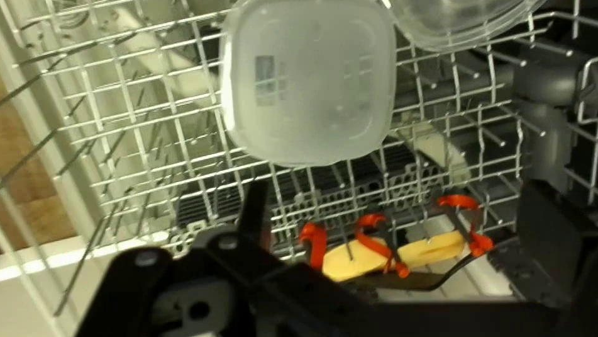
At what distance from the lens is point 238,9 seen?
1.187ft

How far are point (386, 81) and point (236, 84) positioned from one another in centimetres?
12.5

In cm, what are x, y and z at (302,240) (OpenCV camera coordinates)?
(0.5, 8.8, 56.8)

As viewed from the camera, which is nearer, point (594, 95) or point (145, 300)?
point (145, 300)

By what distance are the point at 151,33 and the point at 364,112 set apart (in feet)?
0.75

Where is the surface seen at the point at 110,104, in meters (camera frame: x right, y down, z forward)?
(-0.207, -0.071, 0.514)

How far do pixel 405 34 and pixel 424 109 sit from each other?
137 millimetres

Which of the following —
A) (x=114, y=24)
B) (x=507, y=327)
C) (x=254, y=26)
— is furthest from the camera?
(x=114, y=24)

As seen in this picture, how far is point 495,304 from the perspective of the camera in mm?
96

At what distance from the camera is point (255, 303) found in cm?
9.7

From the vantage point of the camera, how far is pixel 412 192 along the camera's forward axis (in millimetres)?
568

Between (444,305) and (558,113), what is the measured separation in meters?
0.46

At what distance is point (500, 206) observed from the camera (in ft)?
1.82

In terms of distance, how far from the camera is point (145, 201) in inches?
22.21

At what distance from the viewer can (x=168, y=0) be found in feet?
1.50

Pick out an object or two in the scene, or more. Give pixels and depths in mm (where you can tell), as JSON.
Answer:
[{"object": "yellow stick", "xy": [431, 249], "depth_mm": 570}, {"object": "red hoops", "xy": [315, 245]}, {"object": "bowl", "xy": [309, 76], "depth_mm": 381}]

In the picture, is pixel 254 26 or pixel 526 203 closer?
pixel 526 203

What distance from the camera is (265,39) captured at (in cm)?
36.8
